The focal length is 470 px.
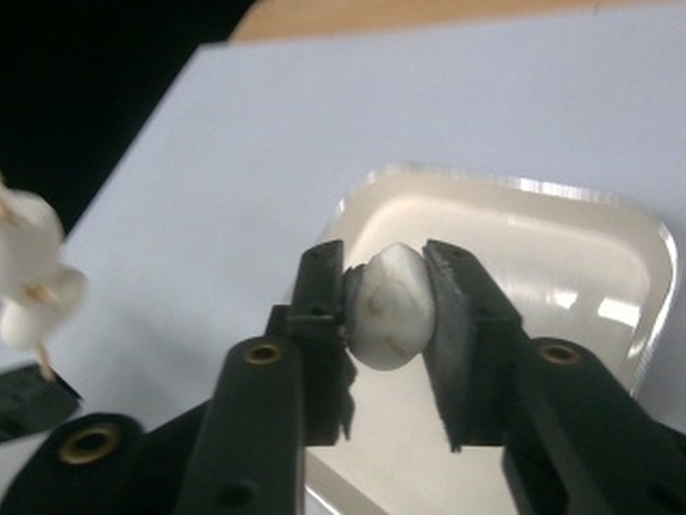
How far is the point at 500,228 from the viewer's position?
0.21 meters

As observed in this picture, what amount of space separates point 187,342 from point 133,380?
0.154ft

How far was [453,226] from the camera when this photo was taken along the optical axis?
22.0 centimetres

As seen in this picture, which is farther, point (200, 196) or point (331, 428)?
point (200, 196)

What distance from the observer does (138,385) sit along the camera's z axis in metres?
0.29

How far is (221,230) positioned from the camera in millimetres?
319

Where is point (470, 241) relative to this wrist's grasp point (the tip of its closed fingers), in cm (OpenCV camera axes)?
(5.0, -1.4, 9.9)

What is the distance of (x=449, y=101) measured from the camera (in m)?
0.26

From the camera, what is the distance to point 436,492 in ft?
0.56

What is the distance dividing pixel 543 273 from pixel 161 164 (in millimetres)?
342

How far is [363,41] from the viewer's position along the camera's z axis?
1.098ft

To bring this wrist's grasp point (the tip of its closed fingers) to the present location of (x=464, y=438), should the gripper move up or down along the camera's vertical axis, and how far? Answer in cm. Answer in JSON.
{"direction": "down", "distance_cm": 2.6}

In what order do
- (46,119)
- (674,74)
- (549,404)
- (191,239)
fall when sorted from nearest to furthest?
(549,404) < (674,74) < (191,239) < (46,119)

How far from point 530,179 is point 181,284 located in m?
0.23

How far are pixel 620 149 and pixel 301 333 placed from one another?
0.595 ft

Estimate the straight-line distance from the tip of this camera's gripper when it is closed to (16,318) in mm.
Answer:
110

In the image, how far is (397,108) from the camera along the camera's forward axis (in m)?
0.28

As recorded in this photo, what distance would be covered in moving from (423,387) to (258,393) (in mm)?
140

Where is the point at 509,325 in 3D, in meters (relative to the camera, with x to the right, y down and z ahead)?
(0.027, 0.011, 0.075)

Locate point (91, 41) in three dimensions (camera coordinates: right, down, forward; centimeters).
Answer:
(-38.1, -32.6, 69.5)

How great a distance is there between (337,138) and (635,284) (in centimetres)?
19.1

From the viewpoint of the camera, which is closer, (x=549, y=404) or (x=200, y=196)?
(x=549, y=404)

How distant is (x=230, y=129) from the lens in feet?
1.23

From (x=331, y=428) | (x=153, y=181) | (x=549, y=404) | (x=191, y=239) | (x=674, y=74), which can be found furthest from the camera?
(x=153, y=181)

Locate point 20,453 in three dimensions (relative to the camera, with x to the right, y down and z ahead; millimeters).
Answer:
(-224, 137, 319)

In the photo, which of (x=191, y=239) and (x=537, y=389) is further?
(x=191, y=239)

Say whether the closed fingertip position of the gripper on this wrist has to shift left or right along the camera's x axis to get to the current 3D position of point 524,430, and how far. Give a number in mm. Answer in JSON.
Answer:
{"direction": "right", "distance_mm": 21}
